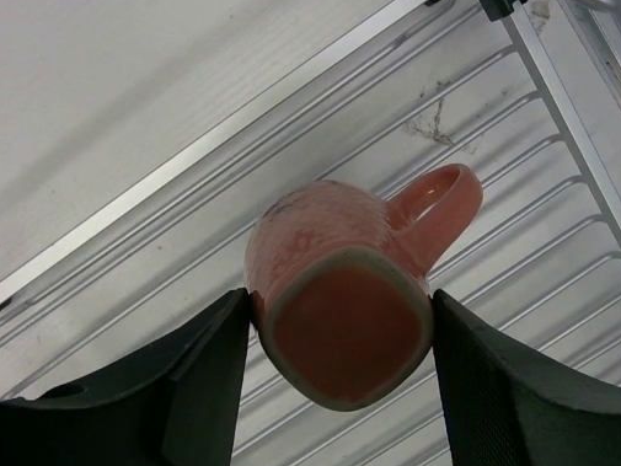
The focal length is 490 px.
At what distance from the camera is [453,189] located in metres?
0.161

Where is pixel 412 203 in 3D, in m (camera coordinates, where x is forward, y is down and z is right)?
(0.168, -0.010, 0.036)

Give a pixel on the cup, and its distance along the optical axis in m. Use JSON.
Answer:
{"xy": [338, 296], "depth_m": 0.127}

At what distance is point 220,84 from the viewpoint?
0.849 feet

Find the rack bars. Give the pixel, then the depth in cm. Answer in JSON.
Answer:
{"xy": [552, 245], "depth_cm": 28.3}

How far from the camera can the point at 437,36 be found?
25.4 centimetres

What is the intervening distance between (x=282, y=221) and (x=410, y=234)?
4.2cm

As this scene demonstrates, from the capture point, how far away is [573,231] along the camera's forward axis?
0.282 m

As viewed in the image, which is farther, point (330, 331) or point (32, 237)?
point (32, 237)

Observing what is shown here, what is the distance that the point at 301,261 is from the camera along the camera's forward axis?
0.425 ft

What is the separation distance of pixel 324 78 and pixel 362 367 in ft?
0.571

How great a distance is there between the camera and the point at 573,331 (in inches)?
11.74

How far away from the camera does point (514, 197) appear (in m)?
0.277

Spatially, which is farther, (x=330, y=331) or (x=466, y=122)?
(x=466, y=122)

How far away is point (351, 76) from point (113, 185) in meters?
0.142

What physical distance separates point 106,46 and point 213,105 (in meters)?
0.061

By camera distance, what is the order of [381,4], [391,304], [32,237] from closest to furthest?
[391,304] → [381,4] → [32,237]

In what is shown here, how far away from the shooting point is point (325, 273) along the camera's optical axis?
0.126 metres

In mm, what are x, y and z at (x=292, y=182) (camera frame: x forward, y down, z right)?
(272, -28, -10)
